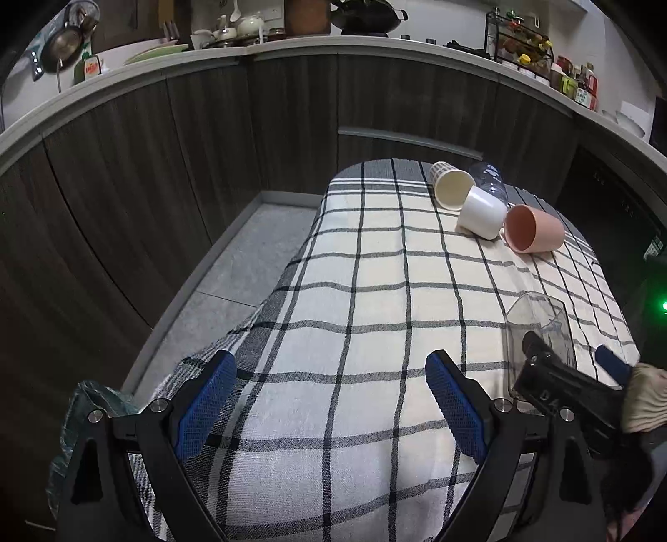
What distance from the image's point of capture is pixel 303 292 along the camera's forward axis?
261mm

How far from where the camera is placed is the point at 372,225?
0.352 m

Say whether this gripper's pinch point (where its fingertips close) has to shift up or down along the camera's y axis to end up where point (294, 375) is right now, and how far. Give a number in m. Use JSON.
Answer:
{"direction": "down", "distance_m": 0.034}

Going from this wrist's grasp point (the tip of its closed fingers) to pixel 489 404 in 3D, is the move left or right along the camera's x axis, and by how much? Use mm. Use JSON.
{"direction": "right", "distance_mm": 54}

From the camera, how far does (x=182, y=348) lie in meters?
0.742

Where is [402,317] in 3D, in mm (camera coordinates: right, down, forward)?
(71, 34, 248)

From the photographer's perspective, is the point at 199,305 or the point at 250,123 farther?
the point at 250,123

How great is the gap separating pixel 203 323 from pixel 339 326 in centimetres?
74.2

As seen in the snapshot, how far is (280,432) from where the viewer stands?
5.79 inches

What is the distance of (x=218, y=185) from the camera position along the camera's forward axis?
874 mm

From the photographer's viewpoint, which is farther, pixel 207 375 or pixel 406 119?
pixel 406 119

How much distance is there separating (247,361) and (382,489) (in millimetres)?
141

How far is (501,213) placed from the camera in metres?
0.297

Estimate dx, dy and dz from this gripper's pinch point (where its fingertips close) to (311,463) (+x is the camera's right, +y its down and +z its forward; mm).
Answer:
(-12, 83, 5)

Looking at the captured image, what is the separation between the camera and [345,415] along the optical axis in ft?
0.571

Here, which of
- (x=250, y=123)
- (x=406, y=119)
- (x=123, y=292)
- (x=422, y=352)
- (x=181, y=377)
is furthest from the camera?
(x=250, y=123)

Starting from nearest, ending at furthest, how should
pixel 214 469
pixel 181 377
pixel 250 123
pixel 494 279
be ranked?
pixel 214 469 < pixel 181 377 < pixel 494 279 < pixel 250 123

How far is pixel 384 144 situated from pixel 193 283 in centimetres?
92.3

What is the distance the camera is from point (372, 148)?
0.933m

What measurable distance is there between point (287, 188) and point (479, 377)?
1182 mm

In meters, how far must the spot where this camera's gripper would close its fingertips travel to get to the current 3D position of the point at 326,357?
0.081

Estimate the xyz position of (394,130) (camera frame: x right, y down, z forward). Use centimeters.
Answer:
(25.1, -59.4, 85.2)

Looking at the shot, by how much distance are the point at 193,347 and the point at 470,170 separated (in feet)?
2.997

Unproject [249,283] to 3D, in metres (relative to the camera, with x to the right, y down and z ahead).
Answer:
(-0.306, 0.004, 0.937)

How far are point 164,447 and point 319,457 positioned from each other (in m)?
0.121

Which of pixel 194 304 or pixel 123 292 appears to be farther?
pixel 194 304

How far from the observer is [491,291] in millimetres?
271
